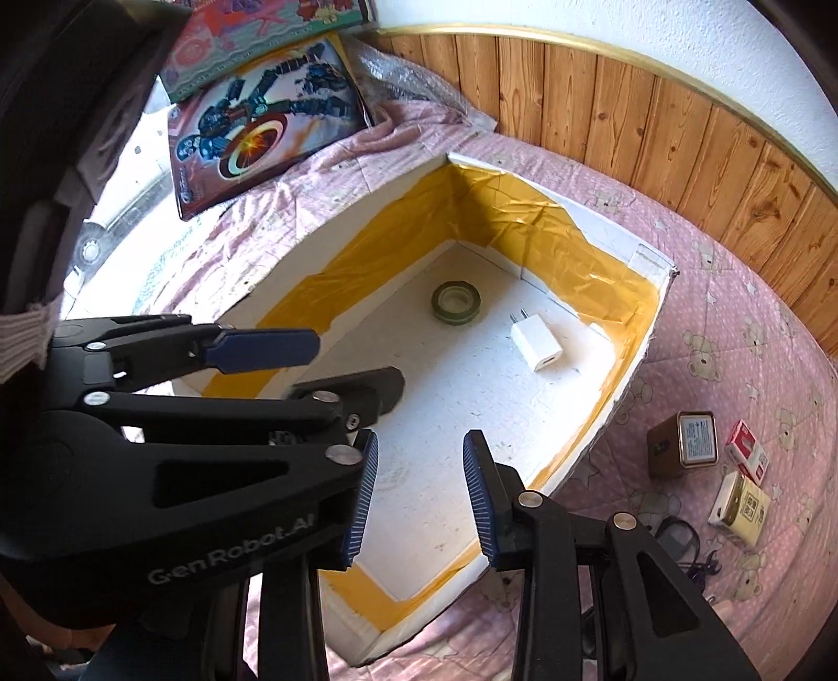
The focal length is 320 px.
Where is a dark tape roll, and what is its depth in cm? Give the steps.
Location: (456, 303)
Edge pixels: (431, 303), (481, 303)
Apparent size = 481 - 431 = 50 px
True size ≈ 4.8 cm
Distance from the camera = focal length * true size / apparent size = 320 * 4.8 / 50 = 30.7 cm
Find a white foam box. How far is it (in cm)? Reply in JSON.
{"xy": [631, 365], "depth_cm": 14.4}
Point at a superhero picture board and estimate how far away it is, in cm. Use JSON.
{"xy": [261, 120], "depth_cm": 45.8}
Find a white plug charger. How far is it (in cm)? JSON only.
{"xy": [539, 345], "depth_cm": 26.2}
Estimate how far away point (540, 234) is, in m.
0.256
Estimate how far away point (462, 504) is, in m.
0.229
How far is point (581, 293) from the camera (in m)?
0.265
